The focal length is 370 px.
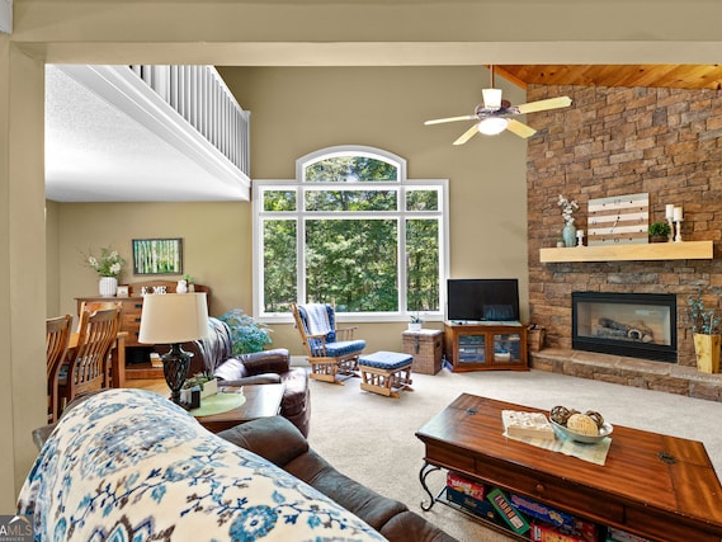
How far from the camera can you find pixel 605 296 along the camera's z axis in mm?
4645

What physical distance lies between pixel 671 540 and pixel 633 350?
372cm

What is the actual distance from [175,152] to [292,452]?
258 cm

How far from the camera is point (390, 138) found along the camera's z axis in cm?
538

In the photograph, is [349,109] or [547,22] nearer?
[547,22]

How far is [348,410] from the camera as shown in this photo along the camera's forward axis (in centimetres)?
348

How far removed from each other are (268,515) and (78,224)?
19.4 ft

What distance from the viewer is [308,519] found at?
50 cm

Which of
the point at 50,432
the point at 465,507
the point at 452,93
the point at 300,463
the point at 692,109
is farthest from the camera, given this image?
the point at 452,93

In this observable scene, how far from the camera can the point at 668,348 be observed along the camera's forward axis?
4257mm

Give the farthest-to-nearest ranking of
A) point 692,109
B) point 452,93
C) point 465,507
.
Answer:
point 452,93 > point 692,109 > point 465,507

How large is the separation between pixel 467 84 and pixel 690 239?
3.38 metres

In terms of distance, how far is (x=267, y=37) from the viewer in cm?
150

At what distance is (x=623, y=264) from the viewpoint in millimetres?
4556

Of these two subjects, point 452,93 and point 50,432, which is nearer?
point 50,432

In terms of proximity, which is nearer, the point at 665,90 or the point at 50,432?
the point at 50,432

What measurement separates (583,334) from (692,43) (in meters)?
4.10

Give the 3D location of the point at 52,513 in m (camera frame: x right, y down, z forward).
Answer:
(-0.61, 0.48, 0.73)

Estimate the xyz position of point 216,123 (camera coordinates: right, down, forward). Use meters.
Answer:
(-1.51, -1.53, 3.84)

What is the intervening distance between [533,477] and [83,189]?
5.11m

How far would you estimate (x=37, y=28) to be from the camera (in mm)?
1453

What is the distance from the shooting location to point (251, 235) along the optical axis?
207 inches

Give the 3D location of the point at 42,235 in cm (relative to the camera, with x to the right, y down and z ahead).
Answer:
(-137, -15, 158)
